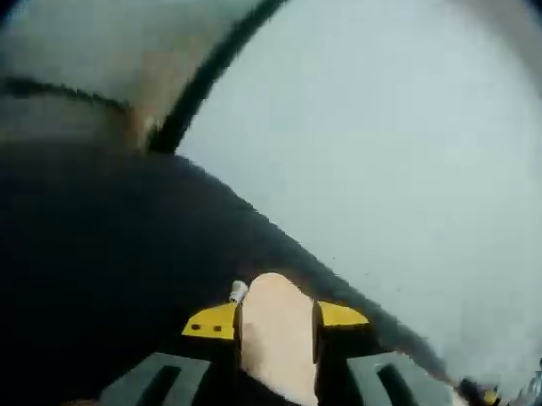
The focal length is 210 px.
**Question:** From where the camera sits, does point <336, 238> lie nearer than point <182, 276>?
(A) No (B) Yes
**Answer:** A

**Question:** need distance point <379, 117> to point <336, 238>
(A) 73.4 centimetres (B) 38.1 centimetres
**Answer:** B

**Question:** From the camera's point of view, is point <362, 286> or point <186, 266> farther away?
(A) point <186, 266> (B) point <362, 286>
**Answer:** B

**Question:** Could you estimate how far point <377, 294> is from the camera?
(A) 31.6 centimetres (B) 56.9 centimetres (C) 17.5 centimetres (D) 102.5 centimetres
**Answer:** B

**Question:** In this image, is point <418, 107> over 80 centimetres away from the camera?
(A) No (B) Yes
**Answer:** A

**Question:** I want to know how far point <362, 286> is from point <186, 266>.
(A) 119.8 centimetres (B) 26.1 centimetres (C) 55.9 centimetres (D) 12.2 centimetres
**Answer:** C

